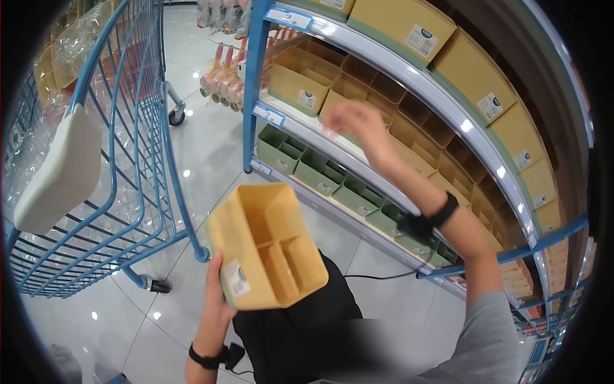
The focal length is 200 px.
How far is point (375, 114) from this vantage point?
257 millimetres

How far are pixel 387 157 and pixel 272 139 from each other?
0.499 meters

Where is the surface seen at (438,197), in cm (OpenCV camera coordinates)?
(19.1, 0.6, 22.7)

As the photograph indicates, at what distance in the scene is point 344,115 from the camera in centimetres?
26.5

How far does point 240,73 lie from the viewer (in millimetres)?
414

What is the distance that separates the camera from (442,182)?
396 millimetres

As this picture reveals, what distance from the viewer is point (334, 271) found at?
16.43 inches

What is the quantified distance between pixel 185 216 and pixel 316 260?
1.332 feet

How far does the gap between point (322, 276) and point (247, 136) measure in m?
0.506

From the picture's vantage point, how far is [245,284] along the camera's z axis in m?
0.225

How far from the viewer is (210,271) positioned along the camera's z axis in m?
0.250

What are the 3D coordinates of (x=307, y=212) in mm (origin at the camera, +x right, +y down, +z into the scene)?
(24, 81, 830)

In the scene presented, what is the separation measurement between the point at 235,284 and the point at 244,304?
30mm

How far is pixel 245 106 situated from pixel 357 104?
33.1 centimetres

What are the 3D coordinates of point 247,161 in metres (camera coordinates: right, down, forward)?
(-0.213, -0.122, 0.741)

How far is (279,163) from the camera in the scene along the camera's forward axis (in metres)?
0.695

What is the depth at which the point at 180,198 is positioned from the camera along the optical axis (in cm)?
46.9

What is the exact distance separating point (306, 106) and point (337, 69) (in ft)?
0.464
